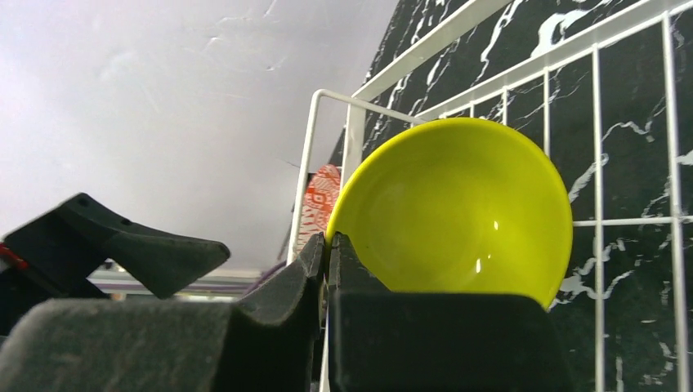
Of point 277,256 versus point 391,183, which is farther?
point 277,256

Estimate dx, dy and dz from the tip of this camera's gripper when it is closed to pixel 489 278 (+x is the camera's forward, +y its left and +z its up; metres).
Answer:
(0.023, -0.077, -0.021)

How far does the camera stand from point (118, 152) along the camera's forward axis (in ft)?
1.75

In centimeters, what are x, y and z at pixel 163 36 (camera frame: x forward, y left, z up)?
(44.5, 23.4, 20.7)

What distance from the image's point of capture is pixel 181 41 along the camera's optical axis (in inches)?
17.86

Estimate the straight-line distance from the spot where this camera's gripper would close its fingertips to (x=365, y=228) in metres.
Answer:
0.03

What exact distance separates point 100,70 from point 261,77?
20.5 centimetres

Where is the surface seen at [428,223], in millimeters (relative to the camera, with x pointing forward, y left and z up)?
(182, -42, -12)

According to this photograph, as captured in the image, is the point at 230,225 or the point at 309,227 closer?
the point at 309,227

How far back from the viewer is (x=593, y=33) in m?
0.16

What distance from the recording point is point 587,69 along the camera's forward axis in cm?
21.4

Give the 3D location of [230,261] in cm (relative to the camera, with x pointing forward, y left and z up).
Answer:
(73.9, 24.3, -13.0)

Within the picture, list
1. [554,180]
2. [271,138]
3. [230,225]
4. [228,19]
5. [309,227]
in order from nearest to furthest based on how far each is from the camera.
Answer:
1. [554,180]
2. [309,227]
3. [228,19]
4. [271,138]
5. [230,225]

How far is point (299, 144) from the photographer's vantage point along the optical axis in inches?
23.39

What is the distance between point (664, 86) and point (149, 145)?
58.9 centimetres

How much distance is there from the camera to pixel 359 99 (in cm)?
25.1

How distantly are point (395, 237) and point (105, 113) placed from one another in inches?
19.65

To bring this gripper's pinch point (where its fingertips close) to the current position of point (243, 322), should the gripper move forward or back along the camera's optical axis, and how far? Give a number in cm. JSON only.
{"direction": "back", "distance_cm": 10.8}

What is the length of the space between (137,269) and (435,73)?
31.7 centimetres

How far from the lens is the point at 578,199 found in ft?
0.68

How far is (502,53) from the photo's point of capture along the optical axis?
0.28m

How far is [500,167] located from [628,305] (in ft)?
0.33

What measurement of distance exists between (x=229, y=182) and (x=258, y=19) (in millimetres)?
277

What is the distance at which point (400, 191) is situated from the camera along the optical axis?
17.3 cm

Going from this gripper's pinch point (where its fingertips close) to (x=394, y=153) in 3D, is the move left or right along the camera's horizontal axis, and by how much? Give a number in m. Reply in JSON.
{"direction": "right", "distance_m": 0.028}

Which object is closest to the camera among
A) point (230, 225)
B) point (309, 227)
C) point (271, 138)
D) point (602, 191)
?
point (602, 191)

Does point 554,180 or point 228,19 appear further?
point 228,19
